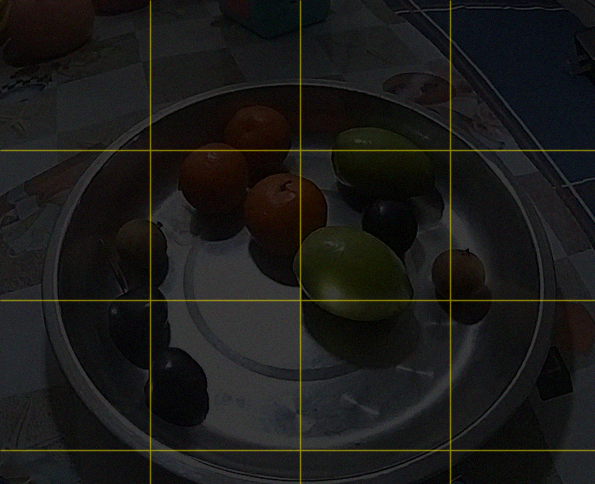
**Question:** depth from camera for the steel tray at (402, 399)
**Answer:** 22.0 cm

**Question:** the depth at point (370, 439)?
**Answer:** 20.7 cm

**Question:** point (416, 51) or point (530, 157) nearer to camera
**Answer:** point (530, 157)

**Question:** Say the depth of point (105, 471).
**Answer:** 19.5 cm

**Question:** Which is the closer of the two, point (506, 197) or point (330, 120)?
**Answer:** point (506, 197)

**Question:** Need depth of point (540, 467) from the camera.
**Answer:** 20.0 cm

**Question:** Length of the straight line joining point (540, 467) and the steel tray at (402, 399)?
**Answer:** 7.1 cm

